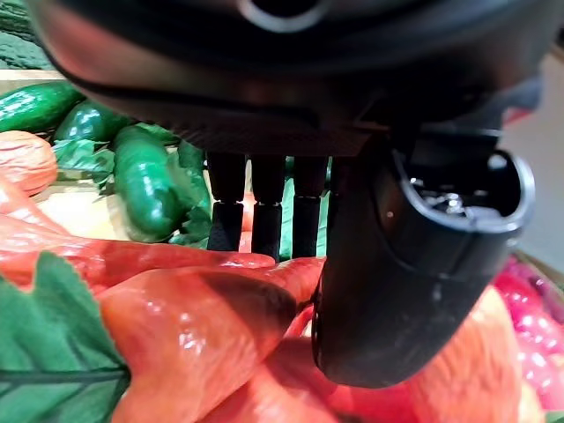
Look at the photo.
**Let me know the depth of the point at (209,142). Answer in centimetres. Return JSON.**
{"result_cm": 7.7}

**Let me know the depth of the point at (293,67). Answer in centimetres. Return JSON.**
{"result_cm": 4.3}

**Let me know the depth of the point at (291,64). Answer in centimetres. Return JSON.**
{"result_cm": 4.3}

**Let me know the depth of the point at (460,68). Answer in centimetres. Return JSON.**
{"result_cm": 4.3}

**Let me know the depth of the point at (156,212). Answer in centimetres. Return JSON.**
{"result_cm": 18.9}

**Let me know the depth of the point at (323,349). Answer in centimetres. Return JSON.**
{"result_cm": 7.3}

